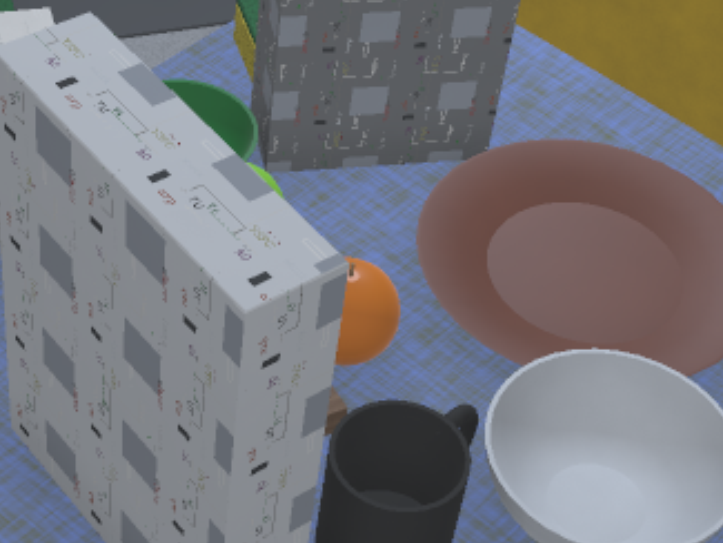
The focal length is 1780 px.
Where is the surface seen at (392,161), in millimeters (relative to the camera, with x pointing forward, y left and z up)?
(1211, -21, 74)

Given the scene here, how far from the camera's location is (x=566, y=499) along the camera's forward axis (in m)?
1.021

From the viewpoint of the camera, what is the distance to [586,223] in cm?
118.8

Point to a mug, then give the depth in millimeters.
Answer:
[399, 475], 999 millimeters

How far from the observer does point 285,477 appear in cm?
83.5

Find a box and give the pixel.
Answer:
(163, 332)

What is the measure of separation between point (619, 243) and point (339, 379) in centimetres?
22.7

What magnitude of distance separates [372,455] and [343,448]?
0.029 meters

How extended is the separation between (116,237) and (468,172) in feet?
1.437

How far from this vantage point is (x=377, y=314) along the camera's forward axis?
1.044 meters

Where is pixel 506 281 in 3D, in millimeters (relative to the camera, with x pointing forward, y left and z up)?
(1141, -92, -6)

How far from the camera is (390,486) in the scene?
3.306 ft

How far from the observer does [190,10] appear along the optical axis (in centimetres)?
244.3

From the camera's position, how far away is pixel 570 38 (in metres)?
1.641

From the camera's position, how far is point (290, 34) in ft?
3.654

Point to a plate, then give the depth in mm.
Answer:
(588, 257), 1166 mm
